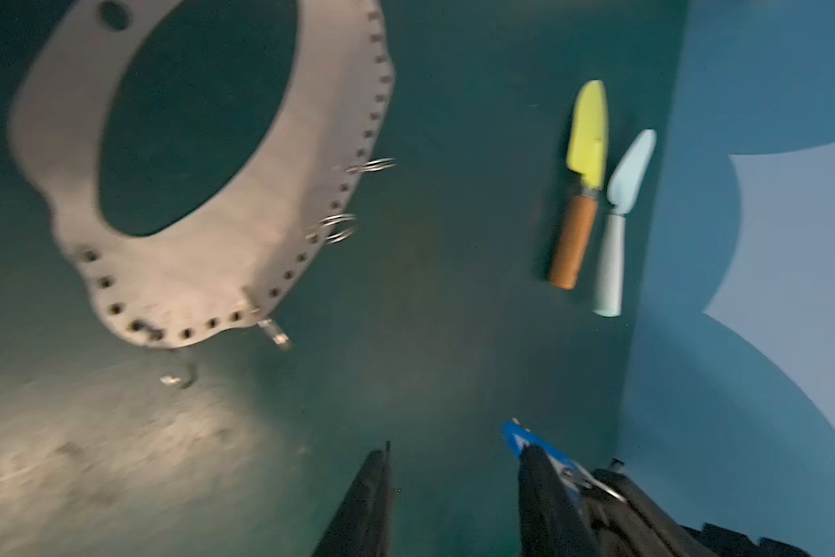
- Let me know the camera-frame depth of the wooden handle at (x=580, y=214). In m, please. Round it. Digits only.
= 0.39
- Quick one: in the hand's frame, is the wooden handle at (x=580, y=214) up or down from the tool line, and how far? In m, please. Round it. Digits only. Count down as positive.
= 0.09
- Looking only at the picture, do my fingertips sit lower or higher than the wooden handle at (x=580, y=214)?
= Lower.
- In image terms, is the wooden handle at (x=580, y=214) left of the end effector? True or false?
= False.
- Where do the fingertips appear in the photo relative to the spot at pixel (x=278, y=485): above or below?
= Above.
